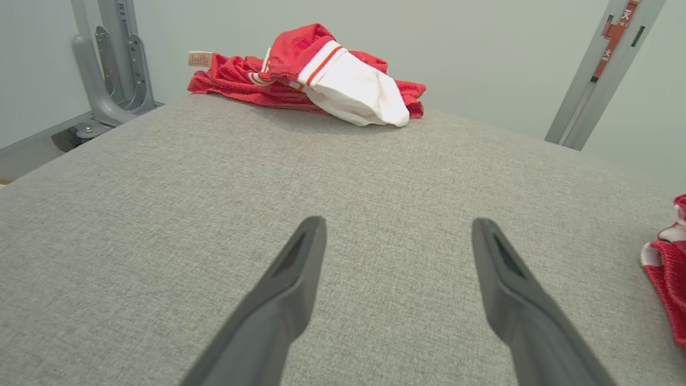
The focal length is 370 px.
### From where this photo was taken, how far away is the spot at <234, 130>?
About 350mm.

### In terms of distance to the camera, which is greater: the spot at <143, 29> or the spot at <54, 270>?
The spot at <143, 29>.

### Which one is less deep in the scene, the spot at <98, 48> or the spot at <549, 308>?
The spot at <549, 308>.

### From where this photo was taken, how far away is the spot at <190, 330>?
About 191mm.

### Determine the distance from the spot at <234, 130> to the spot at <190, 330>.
About 204mm.

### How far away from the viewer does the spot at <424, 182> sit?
About 301mm.

